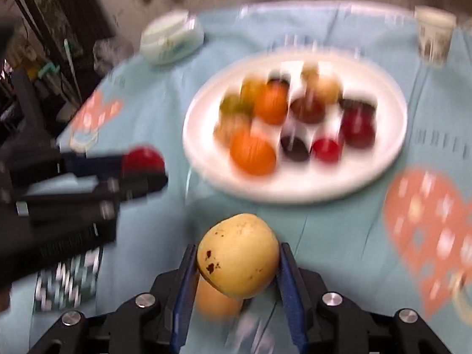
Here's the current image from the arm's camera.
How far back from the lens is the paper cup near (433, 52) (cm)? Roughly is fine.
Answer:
28 centimeters
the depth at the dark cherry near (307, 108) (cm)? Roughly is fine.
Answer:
26 centimeters
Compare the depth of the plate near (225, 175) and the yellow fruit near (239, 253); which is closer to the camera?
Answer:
The yellow fruit
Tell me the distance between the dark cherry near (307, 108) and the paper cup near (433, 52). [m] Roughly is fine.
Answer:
0.26 meters
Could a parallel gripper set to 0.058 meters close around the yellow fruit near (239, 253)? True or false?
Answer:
True
